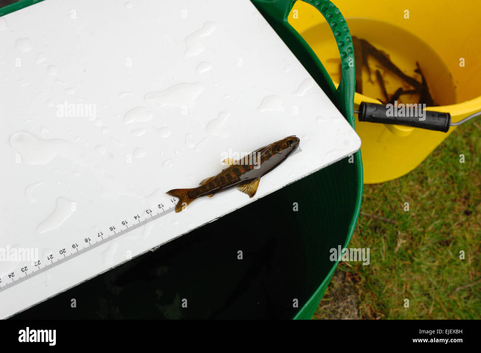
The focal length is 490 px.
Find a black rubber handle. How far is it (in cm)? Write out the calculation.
Pixel: (406, 120)
Edge pixels: (359, 110), (450, 122)
Size in the image = √((450 - 359)² + (122 - 110)²) = 92 px
Physical size ≈ 7.9 cm
Depth = focal length · physical size / size in the image = 490 · 7.9 / 92 = 42.1 cm
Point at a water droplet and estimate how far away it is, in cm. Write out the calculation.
Pixel: (39, 148)
Edge pixels: (10, 144), (71, 152)
Size in the image = √((71 - 10)² + (152 - 144)²) = 62 px
Physical size ≈ 4.9 cm
Depth = focal length · physical size / size in the image = 490 · 4.9 / 62 = 38.7 cm
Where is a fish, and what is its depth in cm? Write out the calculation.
Pixel: (240, 172)
Edge pixels: (175, 205), (298, 143)
Size in the image = √((298 - 175)² + (205 - 143)²) = 138 px
Physical size ≈ 10.5 cm
Depth = focal length · physical size / size in the image = 490 · 10.5 / 138 = 37.3 cm
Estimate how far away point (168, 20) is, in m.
0.411
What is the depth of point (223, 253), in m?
0.542
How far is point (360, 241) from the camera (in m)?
0.619
